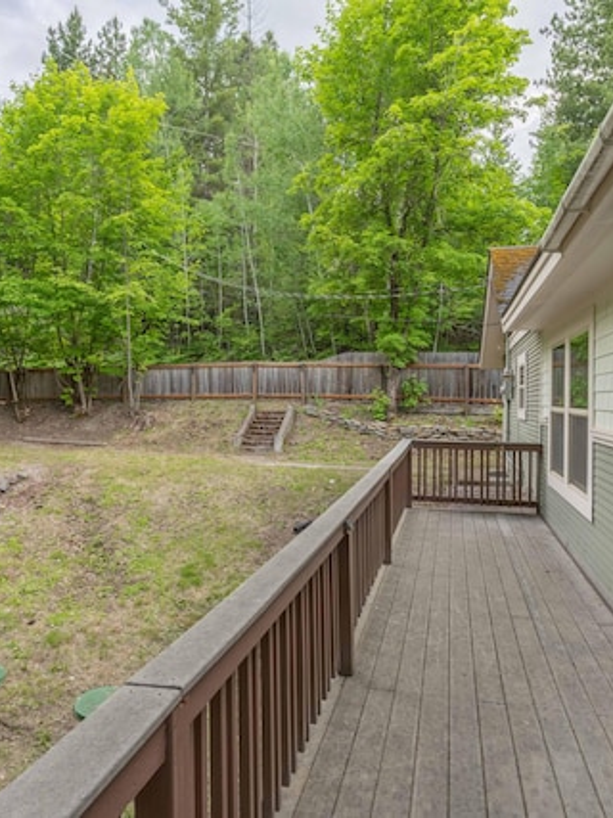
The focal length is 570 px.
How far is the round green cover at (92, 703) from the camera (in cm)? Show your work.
Edges: (75, 717), (111, 685)
Real span ≈ 39.6 cm
Span in the image = √((111 - 75)² + (717 - 685)²) = 48 px
Depth = focal length · real span / span in the image = 570 · 39.6 / 48 = 470.2 cm
